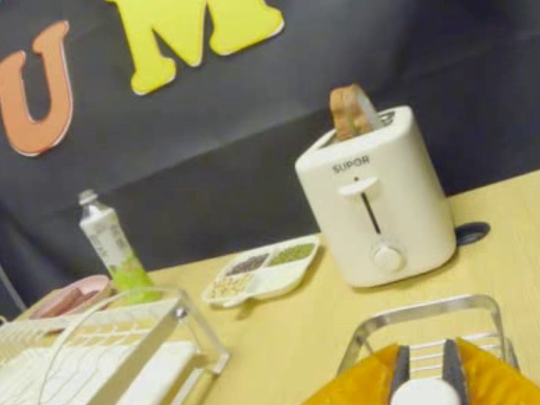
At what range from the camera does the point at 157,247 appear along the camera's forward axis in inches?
36.97

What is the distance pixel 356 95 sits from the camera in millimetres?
457

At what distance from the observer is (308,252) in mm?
577

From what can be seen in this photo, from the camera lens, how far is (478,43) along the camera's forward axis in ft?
1.964

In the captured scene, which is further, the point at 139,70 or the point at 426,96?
the point at 139,70

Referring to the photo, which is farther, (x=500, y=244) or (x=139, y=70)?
(x=139, y=70)

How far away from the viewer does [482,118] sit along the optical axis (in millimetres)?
635

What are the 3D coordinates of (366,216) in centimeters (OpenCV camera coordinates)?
(8.4, 1.4, 38.8)

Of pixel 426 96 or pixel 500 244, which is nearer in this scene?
pixel 500 244

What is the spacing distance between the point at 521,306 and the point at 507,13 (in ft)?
1.774

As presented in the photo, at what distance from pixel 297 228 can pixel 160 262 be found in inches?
13.30

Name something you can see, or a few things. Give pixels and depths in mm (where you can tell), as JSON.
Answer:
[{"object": "bottle", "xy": [106, 234], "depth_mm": 655}, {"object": "small divided tray", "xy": [262, 270], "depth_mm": 582}, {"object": "clear basket", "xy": [432, 316]}, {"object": "white toaster", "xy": [375, 203], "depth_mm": 384}, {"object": "white dish rack", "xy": [85, 380]}]

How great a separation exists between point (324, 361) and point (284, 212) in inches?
19.17

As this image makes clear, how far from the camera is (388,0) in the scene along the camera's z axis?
62.7 cm

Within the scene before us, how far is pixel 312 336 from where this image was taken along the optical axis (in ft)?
1.273

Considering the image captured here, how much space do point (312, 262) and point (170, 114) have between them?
449 millimetres

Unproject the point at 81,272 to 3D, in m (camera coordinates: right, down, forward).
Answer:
(-0.498, 0.201, 1.056)

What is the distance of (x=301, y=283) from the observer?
51.6cm
